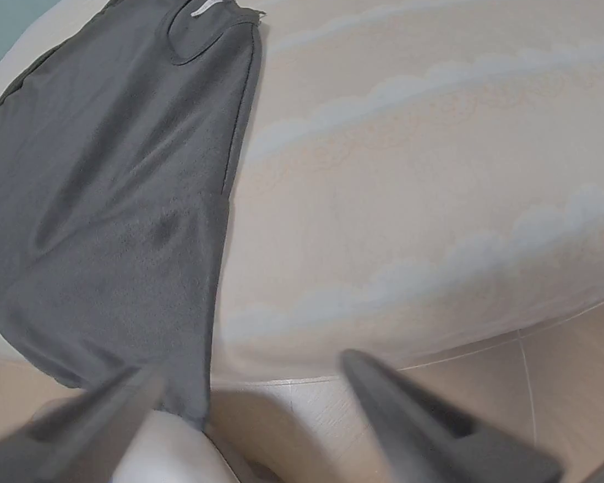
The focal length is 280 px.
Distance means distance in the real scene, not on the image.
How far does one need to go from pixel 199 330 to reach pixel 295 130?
0.317ft

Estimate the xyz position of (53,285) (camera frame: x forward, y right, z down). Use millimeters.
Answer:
(118, -133, 28)

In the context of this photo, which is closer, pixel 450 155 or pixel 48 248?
pixel 450 155

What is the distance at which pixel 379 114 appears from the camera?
0.116 m

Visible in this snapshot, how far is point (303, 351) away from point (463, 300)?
0.211 ft

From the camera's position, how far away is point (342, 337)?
0.109 metres

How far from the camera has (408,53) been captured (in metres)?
0.127

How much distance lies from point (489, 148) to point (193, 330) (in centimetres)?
14.0

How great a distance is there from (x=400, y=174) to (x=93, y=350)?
169 millimetres

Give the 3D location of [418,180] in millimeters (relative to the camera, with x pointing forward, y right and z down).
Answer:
(104, 44, -22)

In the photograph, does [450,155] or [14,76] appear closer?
[450,155]

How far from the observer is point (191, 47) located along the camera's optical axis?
17.4 centimetres

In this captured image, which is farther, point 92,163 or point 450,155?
point 92,163

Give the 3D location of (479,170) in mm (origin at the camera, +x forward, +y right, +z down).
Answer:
(101, 69, -25)

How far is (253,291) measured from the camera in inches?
4.31

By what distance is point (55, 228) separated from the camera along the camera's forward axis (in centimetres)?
13.2

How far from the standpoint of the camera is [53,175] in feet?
0.491

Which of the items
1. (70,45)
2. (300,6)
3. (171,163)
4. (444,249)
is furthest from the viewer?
(70,45)

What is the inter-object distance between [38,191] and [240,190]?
0.539ft

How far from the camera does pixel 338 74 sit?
131 mm

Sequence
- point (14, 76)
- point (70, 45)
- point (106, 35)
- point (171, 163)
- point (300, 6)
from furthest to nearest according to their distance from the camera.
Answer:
point (14, 76) → point (70, 45) → point (106, 35) → point (300, 6) → point (171, 163)

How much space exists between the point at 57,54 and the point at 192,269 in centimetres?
44.4

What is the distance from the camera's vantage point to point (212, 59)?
142 mm
